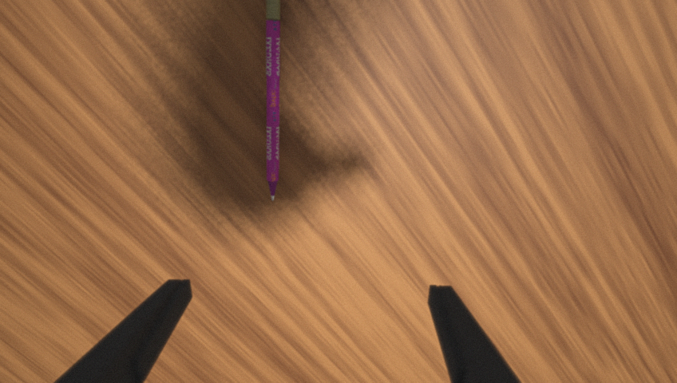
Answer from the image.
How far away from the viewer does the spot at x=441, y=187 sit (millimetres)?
275 mm
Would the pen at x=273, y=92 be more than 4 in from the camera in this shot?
Yes
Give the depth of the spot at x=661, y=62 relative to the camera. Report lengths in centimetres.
24.4 cm
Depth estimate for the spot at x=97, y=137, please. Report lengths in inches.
10.4 in
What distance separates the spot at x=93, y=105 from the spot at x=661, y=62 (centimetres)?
35.6 cm
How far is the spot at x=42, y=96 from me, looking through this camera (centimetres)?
25.6 cm
